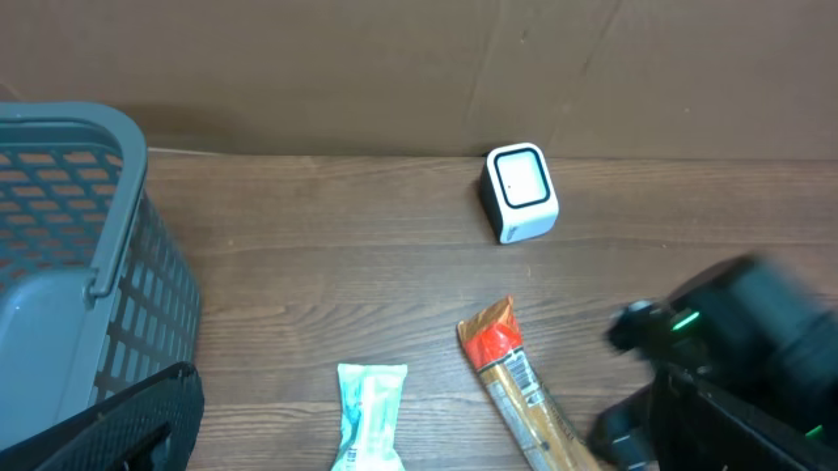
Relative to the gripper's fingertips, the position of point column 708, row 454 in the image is lower.
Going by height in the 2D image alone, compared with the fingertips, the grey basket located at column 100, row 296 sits higher.
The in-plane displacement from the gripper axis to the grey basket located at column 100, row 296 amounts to 22.6 centimetres to the left and 9.6 centimetres down.
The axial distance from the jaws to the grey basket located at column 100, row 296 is 17.6 centimetres.
